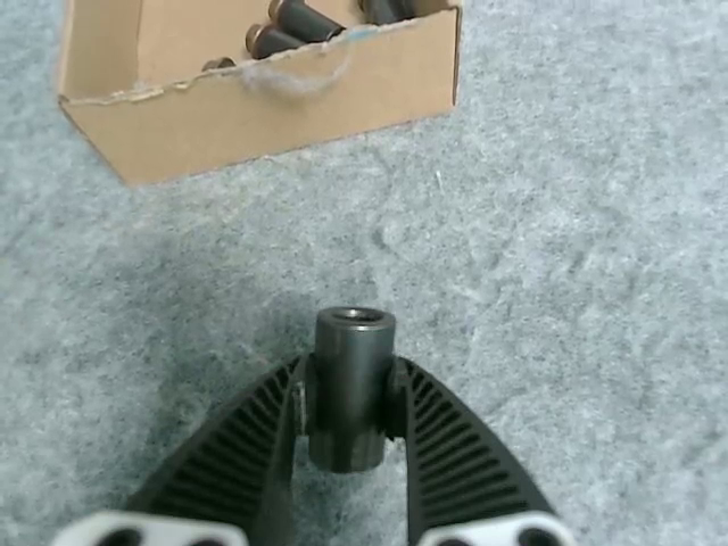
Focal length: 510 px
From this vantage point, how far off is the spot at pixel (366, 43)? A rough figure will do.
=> The camera is 0.19 m from the spot at pixel (366, 43).
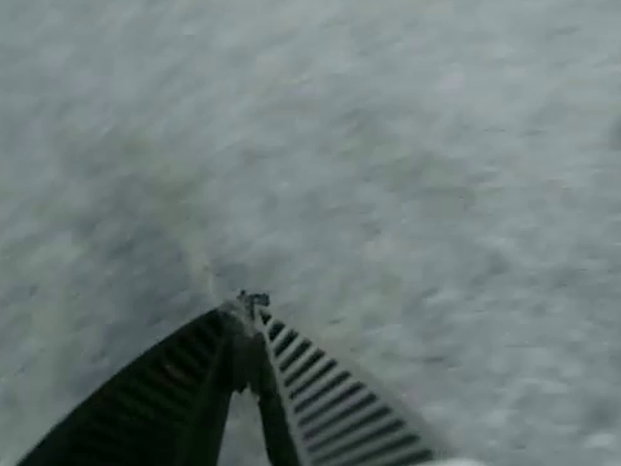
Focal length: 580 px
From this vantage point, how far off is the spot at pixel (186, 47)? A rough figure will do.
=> The camera is 0.30 m from the spot at pixel (186, 47).
